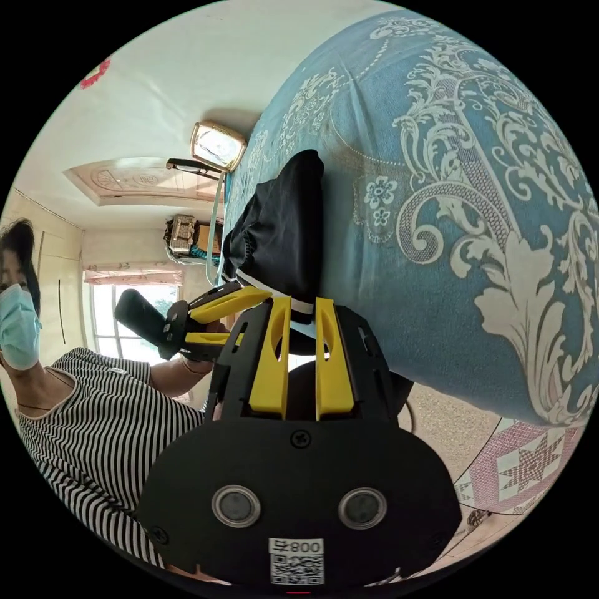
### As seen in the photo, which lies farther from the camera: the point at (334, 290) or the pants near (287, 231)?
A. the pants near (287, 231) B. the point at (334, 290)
A.

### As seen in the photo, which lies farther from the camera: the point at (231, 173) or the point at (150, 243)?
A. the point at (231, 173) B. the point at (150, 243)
B.

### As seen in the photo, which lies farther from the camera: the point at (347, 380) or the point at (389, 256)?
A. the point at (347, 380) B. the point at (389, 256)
B.

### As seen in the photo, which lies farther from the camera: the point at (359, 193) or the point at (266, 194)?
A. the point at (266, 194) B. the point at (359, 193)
A.

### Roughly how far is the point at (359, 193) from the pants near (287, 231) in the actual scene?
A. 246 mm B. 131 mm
B.

